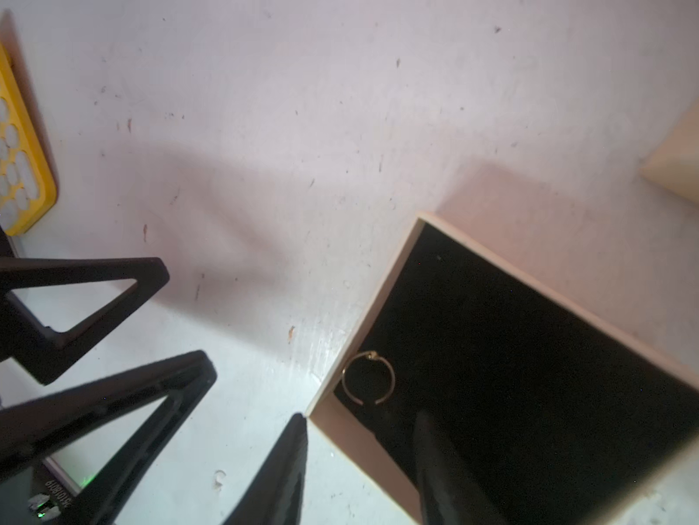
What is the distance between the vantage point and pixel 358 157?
0.417ft

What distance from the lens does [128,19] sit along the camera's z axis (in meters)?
0.182

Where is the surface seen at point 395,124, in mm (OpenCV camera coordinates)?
(19, -53, 119)

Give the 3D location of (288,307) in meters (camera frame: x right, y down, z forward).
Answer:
(-0.031, 0.021, 0.151)

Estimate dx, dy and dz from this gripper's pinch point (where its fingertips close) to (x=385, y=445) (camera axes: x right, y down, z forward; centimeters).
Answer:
(0.9, 1.5, 1.8)

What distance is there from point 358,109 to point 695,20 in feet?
0.348

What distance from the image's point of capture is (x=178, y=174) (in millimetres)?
176

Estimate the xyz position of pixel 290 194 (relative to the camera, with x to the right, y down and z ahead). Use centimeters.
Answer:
(-2.9, -3.1, 14.4)

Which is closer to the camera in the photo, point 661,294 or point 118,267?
point 661,294

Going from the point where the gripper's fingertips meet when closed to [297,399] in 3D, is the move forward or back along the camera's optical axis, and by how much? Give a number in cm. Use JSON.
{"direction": "forward", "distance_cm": 6.0}

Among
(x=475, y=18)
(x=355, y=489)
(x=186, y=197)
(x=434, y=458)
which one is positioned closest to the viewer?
(x=434, y=458)

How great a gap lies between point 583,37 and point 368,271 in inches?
4.16

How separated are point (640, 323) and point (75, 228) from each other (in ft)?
1.088

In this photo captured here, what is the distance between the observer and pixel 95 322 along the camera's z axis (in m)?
0.163

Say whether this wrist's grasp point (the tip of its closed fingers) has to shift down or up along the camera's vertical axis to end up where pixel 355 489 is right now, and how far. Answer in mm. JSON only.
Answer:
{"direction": "down", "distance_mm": 54}

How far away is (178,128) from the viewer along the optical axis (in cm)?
17.2

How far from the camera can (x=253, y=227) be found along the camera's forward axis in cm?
15.6

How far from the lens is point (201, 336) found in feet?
0.593

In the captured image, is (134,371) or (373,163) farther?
(373,163)

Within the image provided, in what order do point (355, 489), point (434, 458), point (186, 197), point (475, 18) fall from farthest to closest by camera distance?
point (186, 197) → point (355, 489) → point (475, 18) → point (434, 458)

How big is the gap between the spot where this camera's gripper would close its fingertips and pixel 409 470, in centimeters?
3.1

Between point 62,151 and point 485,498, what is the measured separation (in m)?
0.317

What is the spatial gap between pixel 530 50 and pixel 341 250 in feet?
0.321

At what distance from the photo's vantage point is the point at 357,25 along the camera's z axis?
12.2cm

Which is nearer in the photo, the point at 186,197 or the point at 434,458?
the point at 434,458

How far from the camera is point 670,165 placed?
0.085 m

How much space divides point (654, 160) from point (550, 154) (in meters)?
0.028
